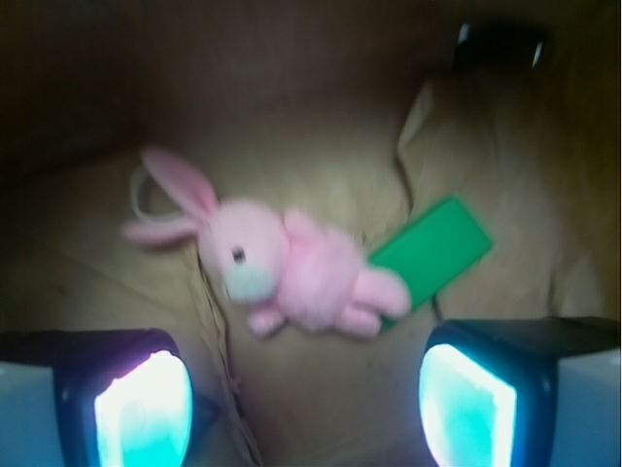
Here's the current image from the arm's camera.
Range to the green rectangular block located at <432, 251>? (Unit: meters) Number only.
0.145
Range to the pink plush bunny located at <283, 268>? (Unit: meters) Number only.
0.122
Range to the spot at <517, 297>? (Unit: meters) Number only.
0.169
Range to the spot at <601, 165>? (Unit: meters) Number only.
0.134
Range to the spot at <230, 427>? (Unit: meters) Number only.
0.134
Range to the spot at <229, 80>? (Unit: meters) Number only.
0.141
